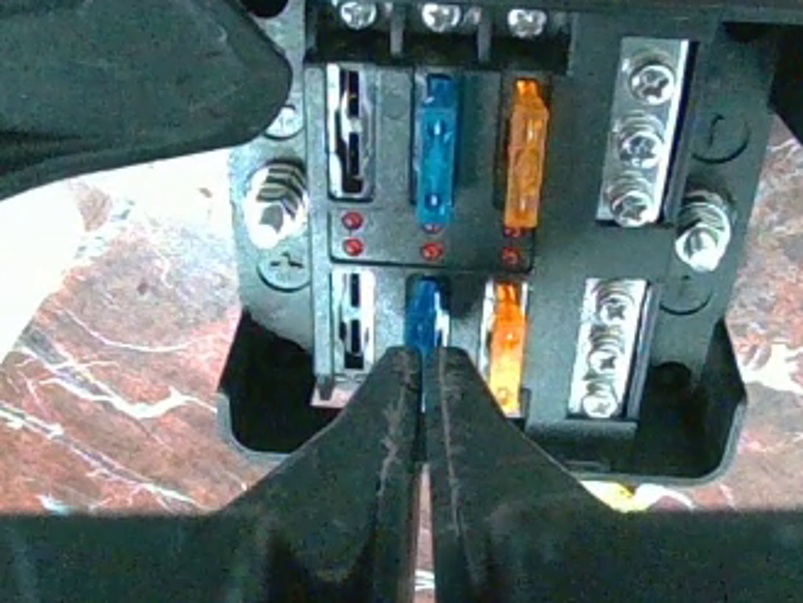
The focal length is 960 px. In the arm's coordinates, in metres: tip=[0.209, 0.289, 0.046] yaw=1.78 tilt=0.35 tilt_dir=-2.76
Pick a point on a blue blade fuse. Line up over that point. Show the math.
Blue blade fuse: at (421, 306)
Going straight down, the gripper lands at: (400, 322)
Gap right in the picture: about 0.004 m
Gap up in the picture: about 0.005 m
Picture right, in the arm's axes = (cos(yaw), sin(yaw)) = (cos(1.78), sin(1.78)) = (-0.208, 0.978)
Picture up, in the arm's axes = (-sin(yaw), cos(yaw)) = (-0.978, -0.208)
Move = gap right * picture right + gap up * picture up = 0.004 * (-0.208, 0.978) + 0.005 * (-0.978, -0.208) = (-0.006, 0.003) m
Target = tip + move = (0.209, 0.289) + (-0.006, 0.003) = (0.203, 0.292) m
Distance to move = sqrt((-0.006)^2 + 0.003^2) = 0.007 m
Lined up already (within 0.02 m)? 0.007 < 0.02, so yes
